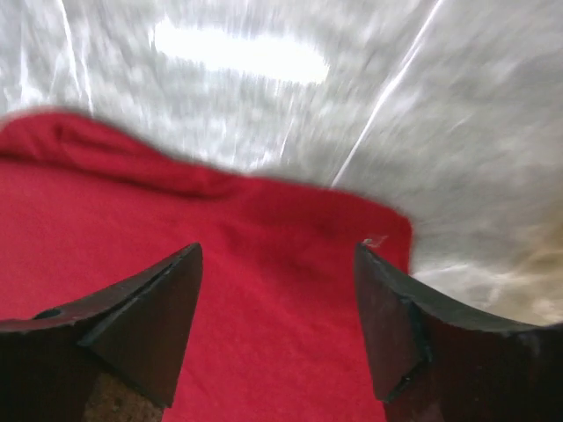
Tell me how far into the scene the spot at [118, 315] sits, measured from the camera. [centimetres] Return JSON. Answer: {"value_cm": 7.8}
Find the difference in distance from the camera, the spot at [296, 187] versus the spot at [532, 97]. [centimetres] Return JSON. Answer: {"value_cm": 4.3}
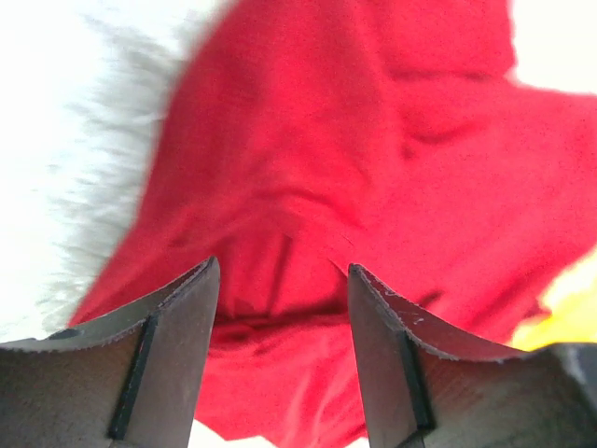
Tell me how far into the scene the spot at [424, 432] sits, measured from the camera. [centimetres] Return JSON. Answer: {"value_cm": 6.7}
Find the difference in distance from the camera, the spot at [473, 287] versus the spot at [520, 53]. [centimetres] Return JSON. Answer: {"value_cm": 15.7}
